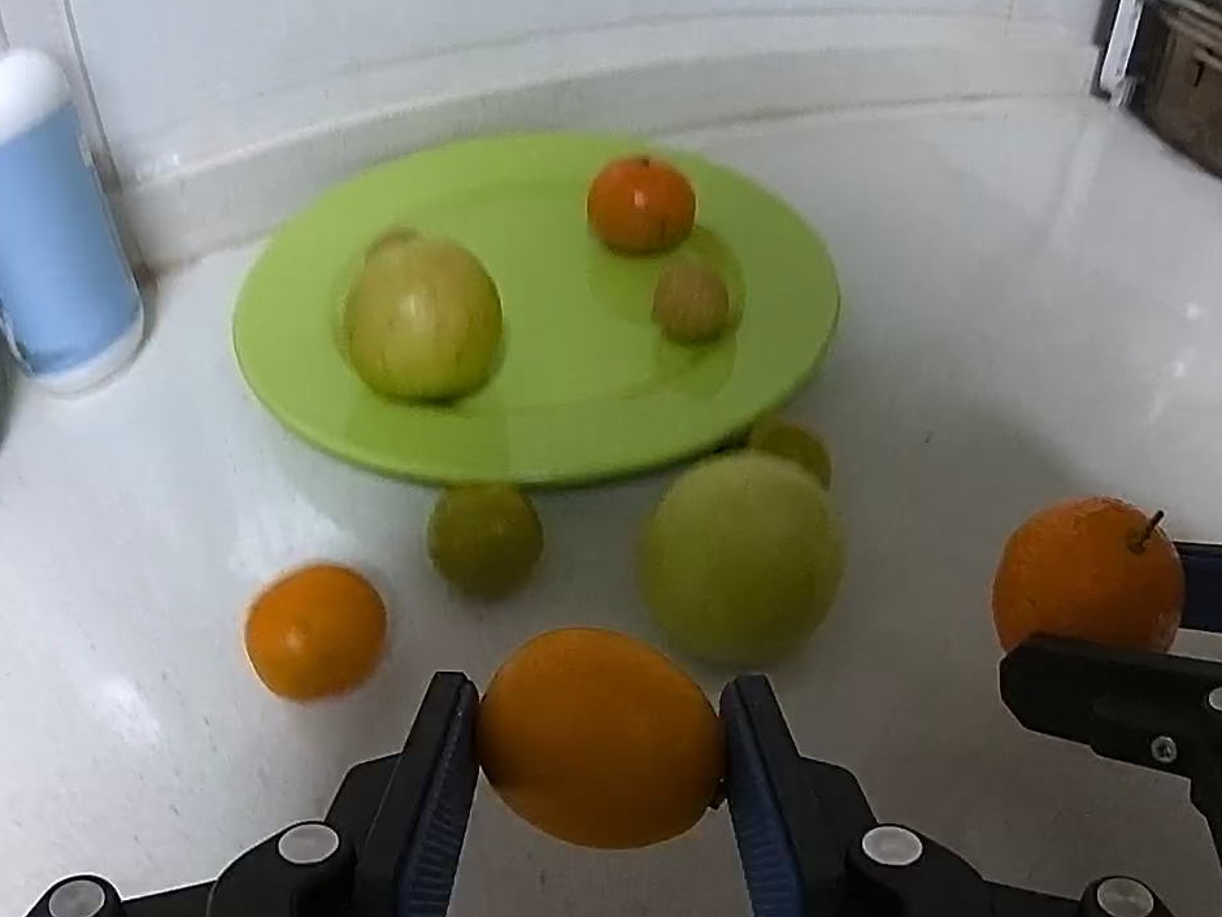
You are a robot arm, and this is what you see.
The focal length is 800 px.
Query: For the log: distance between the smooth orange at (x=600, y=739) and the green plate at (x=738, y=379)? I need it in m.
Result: 0.161 m.
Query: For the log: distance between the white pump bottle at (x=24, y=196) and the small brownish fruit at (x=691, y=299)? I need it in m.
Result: 0.231 m.
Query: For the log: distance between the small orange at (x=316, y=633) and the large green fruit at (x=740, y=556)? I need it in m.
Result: 0.096 m.
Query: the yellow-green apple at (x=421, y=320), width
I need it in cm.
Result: 4.9 cm.
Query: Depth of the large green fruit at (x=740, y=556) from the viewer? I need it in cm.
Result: 17.1 cm.
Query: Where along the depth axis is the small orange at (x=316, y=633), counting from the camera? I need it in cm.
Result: 17.1 cm.
